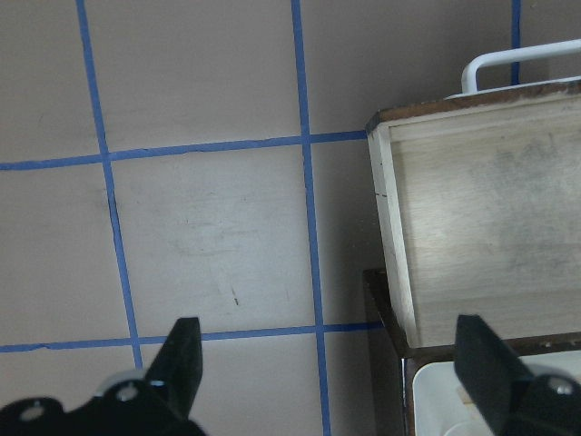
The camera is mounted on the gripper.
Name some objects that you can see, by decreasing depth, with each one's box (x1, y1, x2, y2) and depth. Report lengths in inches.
- wooden drawer cabinet: [364, 270, 581, 436], 12.5 in
- white plastic container: [413, 351, 581, 436], 10.7 in

